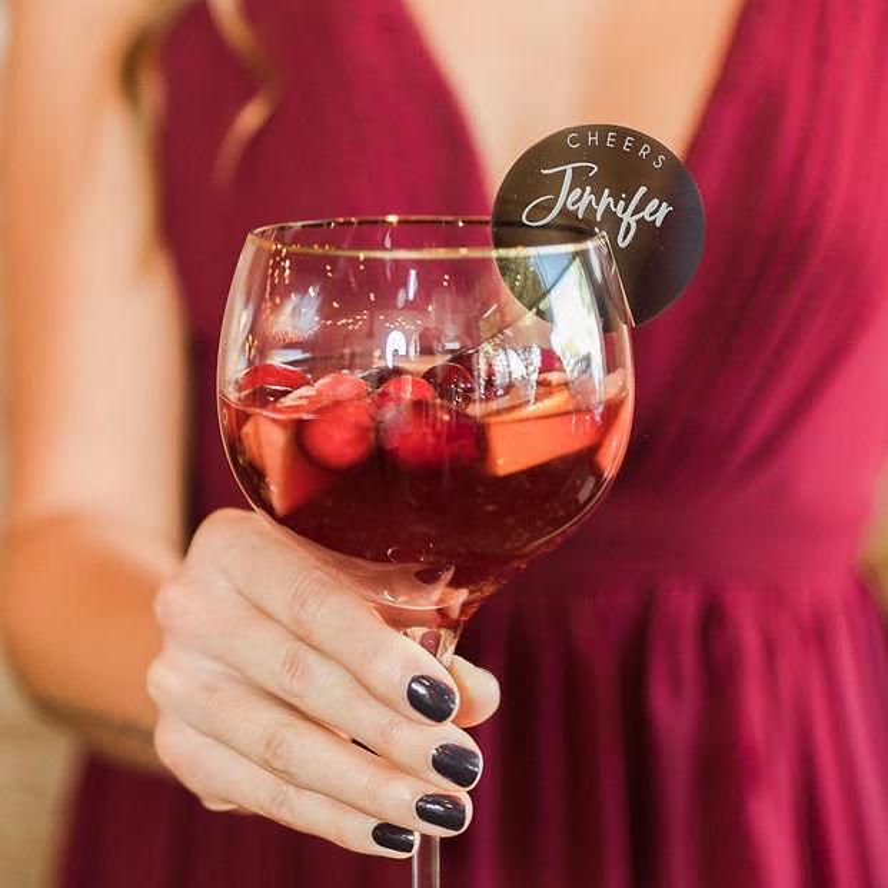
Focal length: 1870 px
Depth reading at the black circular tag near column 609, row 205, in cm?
Around 46.3 cm.
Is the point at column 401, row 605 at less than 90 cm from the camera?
Yes.
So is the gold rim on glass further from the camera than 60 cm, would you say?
No.
